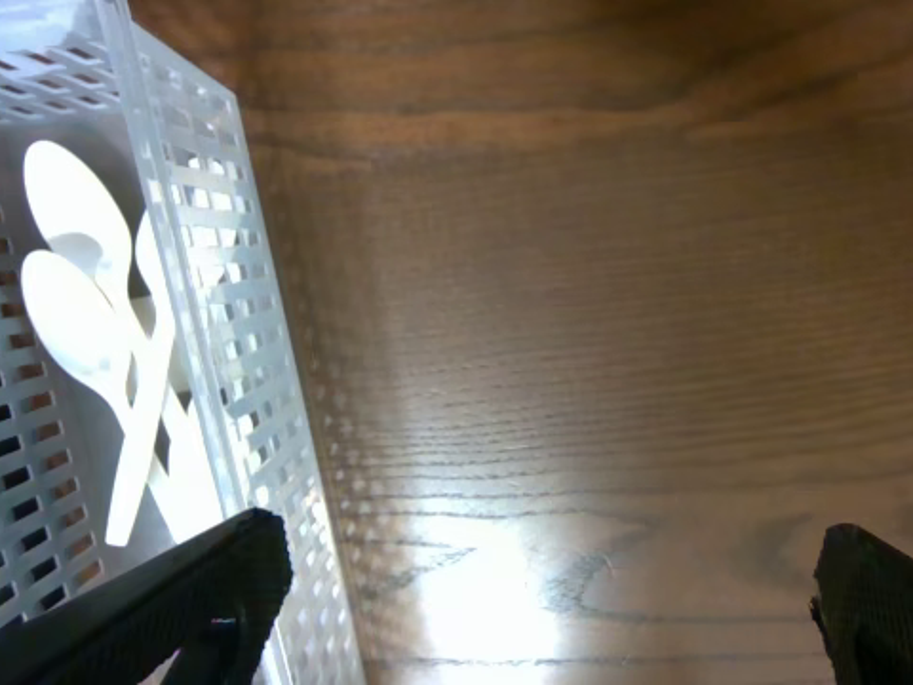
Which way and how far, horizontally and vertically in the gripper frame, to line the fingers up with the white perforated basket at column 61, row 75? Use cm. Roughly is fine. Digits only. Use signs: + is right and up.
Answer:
[-17, 7]
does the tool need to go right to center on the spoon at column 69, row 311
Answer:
No.
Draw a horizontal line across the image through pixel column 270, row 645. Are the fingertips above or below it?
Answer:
Above.
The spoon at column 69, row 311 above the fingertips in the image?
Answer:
Yes.
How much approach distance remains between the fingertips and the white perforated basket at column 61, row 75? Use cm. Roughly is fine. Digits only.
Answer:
16
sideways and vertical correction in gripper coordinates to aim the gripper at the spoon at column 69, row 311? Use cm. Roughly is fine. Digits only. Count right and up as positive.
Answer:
[-21, -3]
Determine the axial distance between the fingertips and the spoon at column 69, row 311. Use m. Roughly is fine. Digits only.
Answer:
0.17
